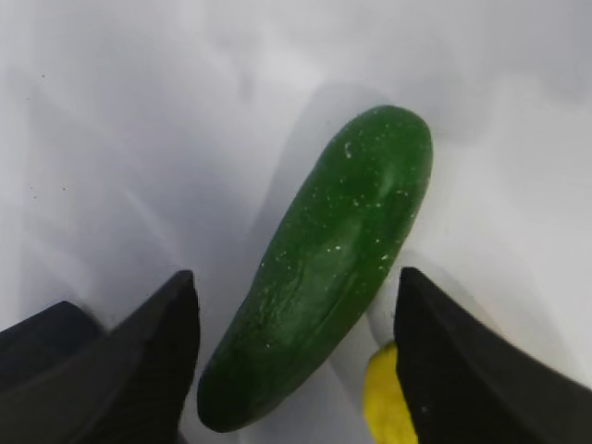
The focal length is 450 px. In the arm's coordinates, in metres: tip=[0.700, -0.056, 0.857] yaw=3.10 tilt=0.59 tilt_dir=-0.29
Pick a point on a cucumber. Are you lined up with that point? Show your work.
Cucumber: pixel (323, 268)
Spot straight below the gripper: (339, 263)
Error right in the image ~ -0.005 m
Error up in the image ~ -0.002 m
Image right, in the arm's axes = (cos(yaw), sin(yaw)) = (cos(3.10), sin(3.10)) = (-0.999, 0.042)
Image up, in the arm's axes = (-sin(yaw), cos(yaw)) = (-0.042, -0.999)
Move = error right * image right + error up * image up = -0.005 * (-0.999, 0.042) + (-0.002) * (-0.042, -0.999) = (0.005, 0.002) m
New position = tip + move = (0.700, -0.056) + (0.005, 0.002) = (0.705, -0.054) m
Distance to move = sqrt(0.005**2 + 0.002**2) = 0.005 m
Lined up (within 0.02 m)? 0.005 < 0.02, so yes
